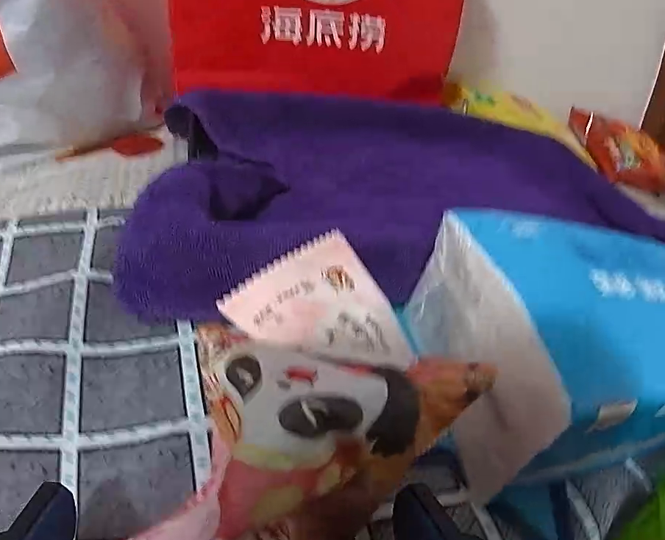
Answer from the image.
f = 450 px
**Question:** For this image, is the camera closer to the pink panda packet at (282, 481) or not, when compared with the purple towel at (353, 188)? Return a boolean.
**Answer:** true

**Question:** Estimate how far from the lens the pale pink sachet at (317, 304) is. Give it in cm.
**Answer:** 13.5 cm

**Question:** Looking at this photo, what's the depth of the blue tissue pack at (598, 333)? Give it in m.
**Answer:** 0.116 m

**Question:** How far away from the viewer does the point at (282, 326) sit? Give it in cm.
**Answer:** 12.6 cm

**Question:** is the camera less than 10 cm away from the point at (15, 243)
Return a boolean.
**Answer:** false

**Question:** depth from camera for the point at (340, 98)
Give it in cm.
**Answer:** 33.7 cm

